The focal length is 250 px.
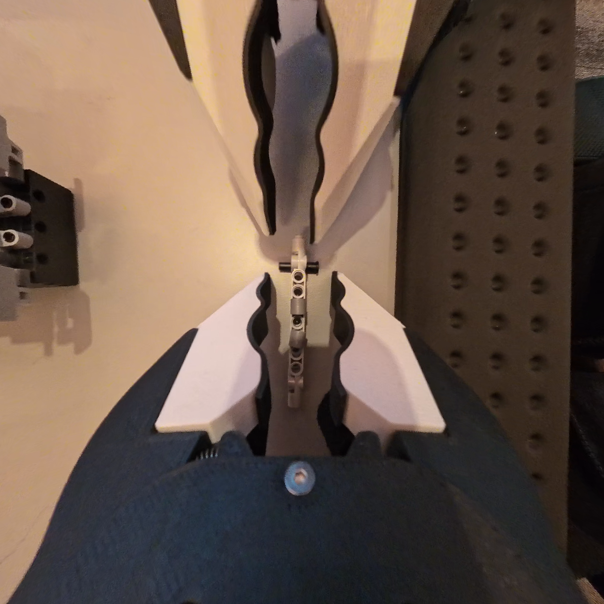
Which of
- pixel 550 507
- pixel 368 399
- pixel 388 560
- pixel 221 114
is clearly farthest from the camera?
pixel 550 507

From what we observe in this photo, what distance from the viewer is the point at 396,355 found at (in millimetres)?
81

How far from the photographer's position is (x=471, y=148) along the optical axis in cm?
14.2

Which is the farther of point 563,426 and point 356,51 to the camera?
point 563,426

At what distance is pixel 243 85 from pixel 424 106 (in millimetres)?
117

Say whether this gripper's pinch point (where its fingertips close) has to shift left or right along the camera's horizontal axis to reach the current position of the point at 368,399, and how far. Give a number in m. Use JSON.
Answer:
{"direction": "right", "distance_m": 0.018}

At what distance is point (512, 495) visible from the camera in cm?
5.0

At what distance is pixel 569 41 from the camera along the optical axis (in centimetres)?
14.6

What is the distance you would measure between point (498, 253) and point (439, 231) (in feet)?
0.117

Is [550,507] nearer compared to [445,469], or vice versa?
[445,469]

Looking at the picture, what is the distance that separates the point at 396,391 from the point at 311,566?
0.043 meters

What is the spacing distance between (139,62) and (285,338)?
190 millimetres

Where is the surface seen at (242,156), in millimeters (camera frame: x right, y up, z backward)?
(-23, 57, -99)

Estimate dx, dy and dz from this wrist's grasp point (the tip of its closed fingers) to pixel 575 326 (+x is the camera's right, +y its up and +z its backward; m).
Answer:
(0.167, -0.030, -0.004)

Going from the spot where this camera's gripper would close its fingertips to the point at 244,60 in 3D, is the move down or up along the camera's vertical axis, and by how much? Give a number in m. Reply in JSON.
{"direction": "up", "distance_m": 0.060}

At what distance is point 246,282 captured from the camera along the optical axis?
155mm

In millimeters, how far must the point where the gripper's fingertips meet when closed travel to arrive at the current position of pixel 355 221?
49

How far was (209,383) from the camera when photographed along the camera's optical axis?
72 mm

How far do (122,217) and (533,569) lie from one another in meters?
0.206

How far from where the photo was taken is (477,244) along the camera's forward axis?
14.1cm

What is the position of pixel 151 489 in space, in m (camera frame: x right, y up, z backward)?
(-0.028, -0.035, -0.048)

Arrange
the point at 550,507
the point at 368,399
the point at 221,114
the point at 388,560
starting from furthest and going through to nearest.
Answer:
the point at 550,507 → the point at 221,114 → the point at 368,399 → the point at 388,560

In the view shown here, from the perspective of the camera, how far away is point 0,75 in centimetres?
15.0

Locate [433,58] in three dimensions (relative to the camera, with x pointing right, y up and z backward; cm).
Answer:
(7.5, 13.9, -14.5)

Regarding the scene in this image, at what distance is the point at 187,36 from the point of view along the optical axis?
7.8cm

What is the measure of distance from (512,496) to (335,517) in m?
0.036

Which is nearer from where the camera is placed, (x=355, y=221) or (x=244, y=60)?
(x=244, y=60)
